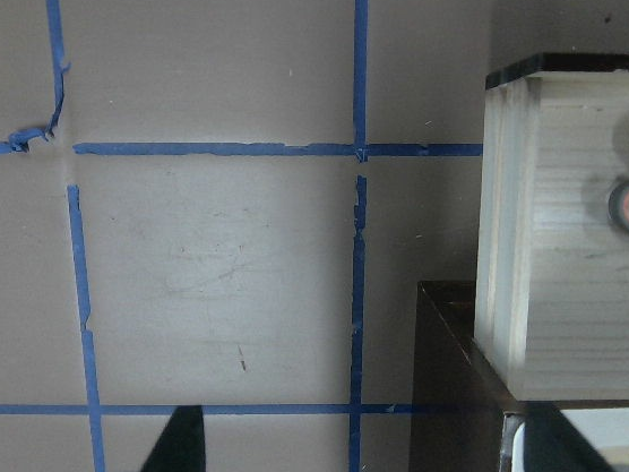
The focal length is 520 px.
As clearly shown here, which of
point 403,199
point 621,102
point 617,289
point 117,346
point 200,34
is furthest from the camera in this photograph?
point 117,346

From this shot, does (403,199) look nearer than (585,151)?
No

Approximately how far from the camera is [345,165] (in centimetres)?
43.6

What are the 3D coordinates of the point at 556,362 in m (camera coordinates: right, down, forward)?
(0.157, 0.083, 0.341)

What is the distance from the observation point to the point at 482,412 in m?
0.289

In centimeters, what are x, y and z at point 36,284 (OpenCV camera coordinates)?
(-24.1, 4.2, 45.8)

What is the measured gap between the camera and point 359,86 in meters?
0.421

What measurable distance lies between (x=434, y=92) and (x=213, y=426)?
1.171 ft

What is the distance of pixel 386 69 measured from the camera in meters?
0.418

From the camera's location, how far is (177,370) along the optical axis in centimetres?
47.8

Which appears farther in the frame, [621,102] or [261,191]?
[261,191]

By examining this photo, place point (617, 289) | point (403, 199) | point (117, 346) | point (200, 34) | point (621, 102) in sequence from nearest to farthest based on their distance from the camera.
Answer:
point (621, 102) < point (617, 289) < point (200, 34) < point (403, 199) < point (117, 346)

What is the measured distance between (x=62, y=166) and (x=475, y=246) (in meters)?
0.354

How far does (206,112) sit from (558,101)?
0.854 ft

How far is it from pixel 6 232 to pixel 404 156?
34.3 cm

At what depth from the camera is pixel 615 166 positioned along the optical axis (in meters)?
0.322

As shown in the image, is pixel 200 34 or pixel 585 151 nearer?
pixel 585 151

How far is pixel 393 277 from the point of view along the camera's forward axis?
0.458 m

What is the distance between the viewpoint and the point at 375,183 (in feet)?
1.441

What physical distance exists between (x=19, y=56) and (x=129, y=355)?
0.266 metres

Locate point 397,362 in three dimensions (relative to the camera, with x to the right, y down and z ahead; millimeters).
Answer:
(75, 115, 476)

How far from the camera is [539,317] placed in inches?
13.26

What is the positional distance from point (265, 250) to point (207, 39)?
0.582 ft
